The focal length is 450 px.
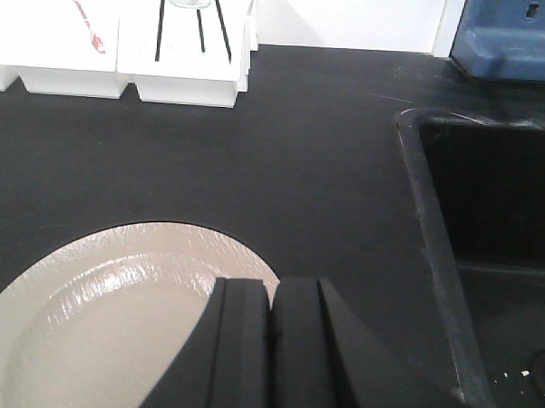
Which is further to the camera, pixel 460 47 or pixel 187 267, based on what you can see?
pixel 460 47

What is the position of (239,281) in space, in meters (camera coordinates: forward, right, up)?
(0.123, -0.009, -0.021)

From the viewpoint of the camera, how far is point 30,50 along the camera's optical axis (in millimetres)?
585

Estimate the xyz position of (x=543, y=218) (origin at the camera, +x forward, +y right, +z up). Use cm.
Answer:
(68.6, 40.9, -2.1)

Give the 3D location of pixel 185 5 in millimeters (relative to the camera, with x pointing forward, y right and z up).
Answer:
(575, -112, 255)

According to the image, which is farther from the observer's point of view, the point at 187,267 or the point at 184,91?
the point at 184,91

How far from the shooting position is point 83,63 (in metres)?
0.564

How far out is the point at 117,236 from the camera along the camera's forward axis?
1.206 feet

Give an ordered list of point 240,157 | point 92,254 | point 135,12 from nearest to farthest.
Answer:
point 92,254 → point 240,157 → point 135,12

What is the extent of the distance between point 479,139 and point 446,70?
0.151 metres

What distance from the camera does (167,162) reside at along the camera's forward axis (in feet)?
1.689

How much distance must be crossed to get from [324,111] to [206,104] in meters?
0.160

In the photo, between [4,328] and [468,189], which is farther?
[468,189]

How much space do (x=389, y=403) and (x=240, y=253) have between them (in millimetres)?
293

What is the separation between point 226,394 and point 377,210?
406mm

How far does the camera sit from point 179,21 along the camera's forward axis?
63.2cm

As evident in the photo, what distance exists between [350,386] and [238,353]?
0.080ft

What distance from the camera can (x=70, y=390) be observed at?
0.300 meters

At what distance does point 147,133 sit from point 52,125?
121 mm

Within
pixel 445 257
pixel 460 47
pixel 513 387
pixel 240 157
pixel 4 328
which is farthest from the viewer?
pixel 460 47

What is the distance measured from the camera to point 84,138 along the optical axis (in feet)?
1.795

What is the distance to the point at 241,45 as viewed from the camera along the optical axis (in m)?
0.558

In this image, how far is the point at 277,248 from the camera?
0.424 metres
